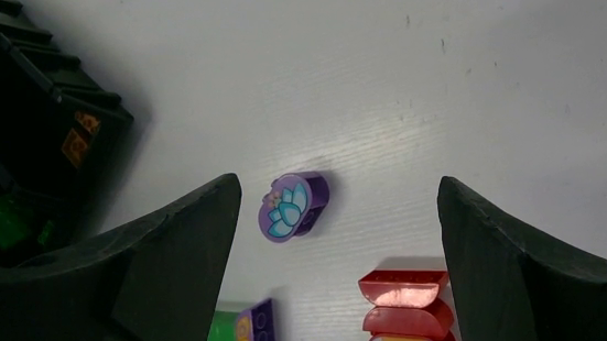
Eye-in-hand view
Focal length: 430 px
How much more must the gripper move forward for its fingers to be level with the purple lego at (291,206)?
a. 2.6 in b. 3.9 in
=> b. 3.9 in
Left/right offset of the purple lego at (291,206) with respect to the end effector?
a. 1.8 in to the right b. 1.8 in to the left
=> b. 1.8 in to the left
